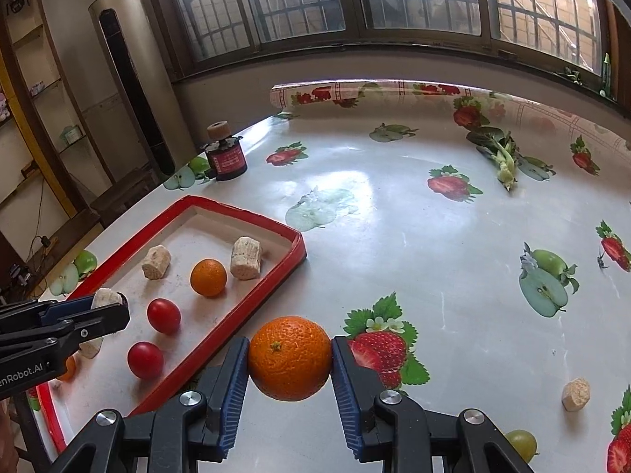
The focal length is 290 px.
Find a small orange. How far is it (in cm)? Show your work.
Location: (209, 275)
Endpoints: (202, 295), (214, 259)
Size in the image = sqrt((214 - 202)^2 + (295 - 259)^2) = 38 px
Actual size ≈ 3.5 cm
Distance = focal length * actual size / size in the image = 290 * 3.5 / 38 = 26.7 cm
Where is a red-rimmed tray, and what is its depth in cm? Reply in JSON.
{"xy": [198, 227], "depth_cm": 35.6}
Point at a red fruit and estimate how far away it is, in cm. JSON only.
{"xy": [387, 345], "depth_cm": 20.1}
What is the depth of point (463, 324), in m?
0.19
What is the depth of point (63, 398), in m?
0.21
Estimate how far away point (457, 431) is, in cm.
6.3
